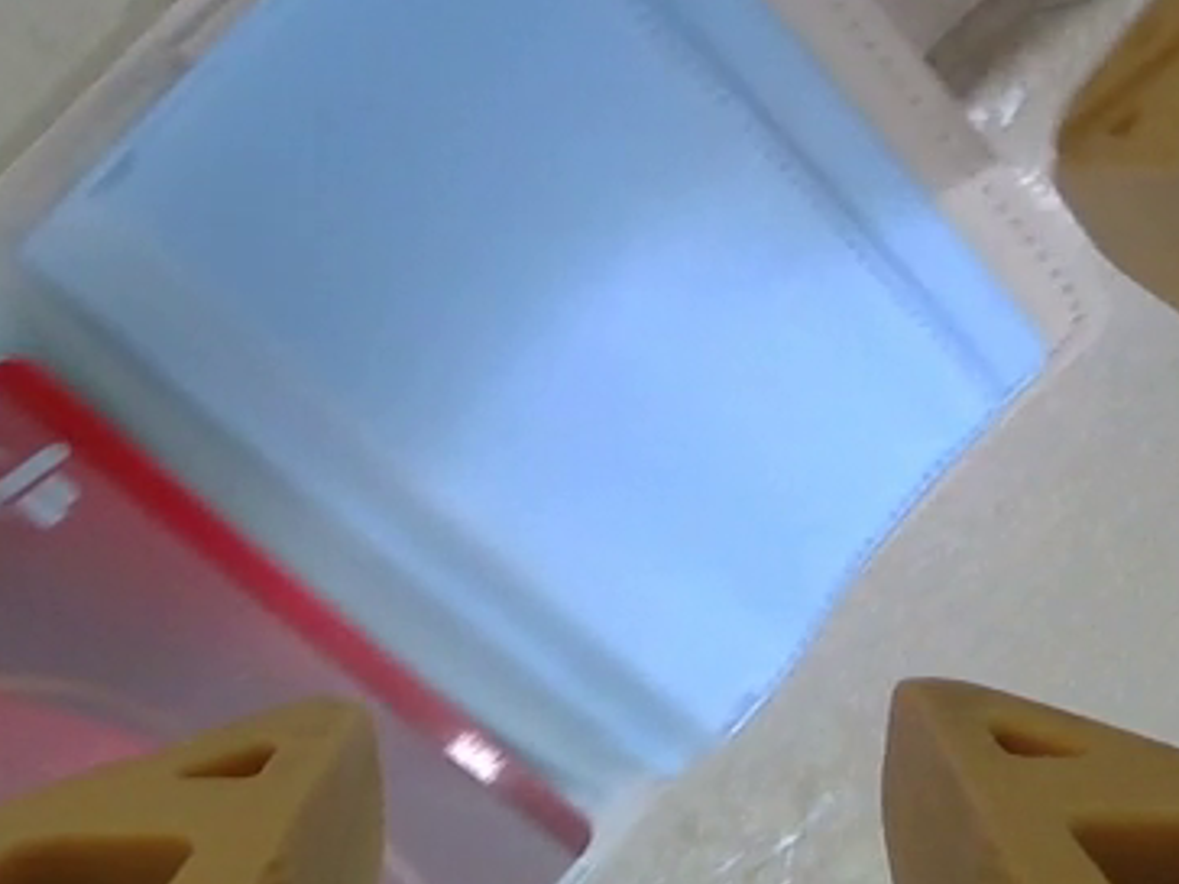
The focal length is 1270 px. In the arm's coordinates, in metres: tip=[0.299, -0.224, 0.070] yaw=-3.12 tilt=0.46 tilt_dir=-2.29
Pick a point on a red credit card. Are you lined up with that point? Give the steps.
Red credit card: at (24, 613)
Where the gripper would land: (475, 529)
Offset right in the picture ≈ -0.047 m
Offset up in the picture ≈ -0.002 m
Picture right, in the arm's axes = (cos(yaw), sin(yaw)) = (cos(-3.12), sin(-3.12)) = (-1.000, -0.022)
Picture up, in the arm's axes = (-sin(yaw), cos(yaw)) = (0.022, -1.000)
Move = offset right * picture right + offset up * picture up = -0.047 * (-1.000, -0.022) + (-0.002) * (0.022, -1.000) = (0.047, 0.003) m
Goal = tip + move = (0.299, -0.224) + (0.047, 0.003) = (0.346, -0.221) m
Length of the move = sqrt(0.047^2 + 0.003^2) = 0.047 m
Lined up (within 0.02 m)? 0.047 >= 0.02, so no
